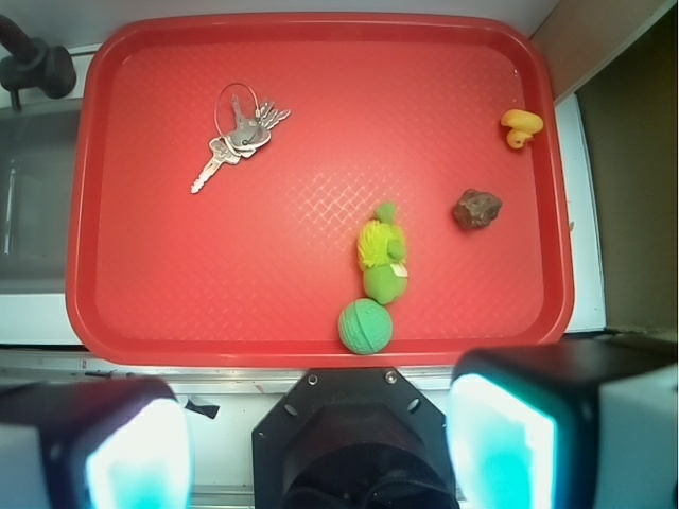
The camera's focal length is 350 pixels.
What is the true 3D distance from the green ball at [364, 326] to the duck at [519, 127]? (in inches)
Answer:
8.4 inches.
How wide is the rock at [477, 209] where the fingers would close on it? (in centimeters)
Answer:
3.1 centimeters.
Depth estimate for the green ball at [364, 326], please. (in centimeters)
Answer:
25.1 centimeters.
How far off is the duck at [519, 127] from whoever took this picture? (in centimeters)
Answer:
28.7 centimeters.
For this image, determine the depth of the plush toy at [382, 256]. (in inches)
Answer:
10.0 inches.
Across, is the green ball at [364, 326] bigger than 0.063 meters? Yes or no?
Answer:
No.
